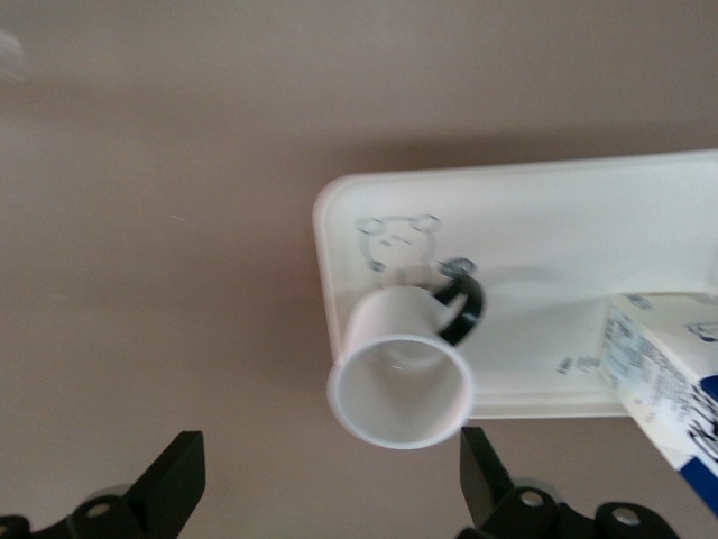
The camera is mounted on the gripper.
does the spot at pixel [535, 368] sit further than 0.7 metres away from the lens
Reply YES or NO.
NO
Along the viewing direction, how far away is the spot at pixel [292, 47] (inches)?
Looks like 11.5 inches.
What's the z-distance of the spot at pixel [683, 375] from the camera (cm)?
It's 25.7 centimetres away.
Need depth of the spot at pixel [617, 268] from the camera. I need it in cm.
32.7 centimetres or so.
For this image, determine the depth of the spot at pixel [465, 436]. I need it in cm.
14.1 centimetres.
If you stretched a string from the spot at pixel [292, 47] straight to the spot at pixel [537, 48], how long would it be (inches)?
Approximately 6.3 inches.
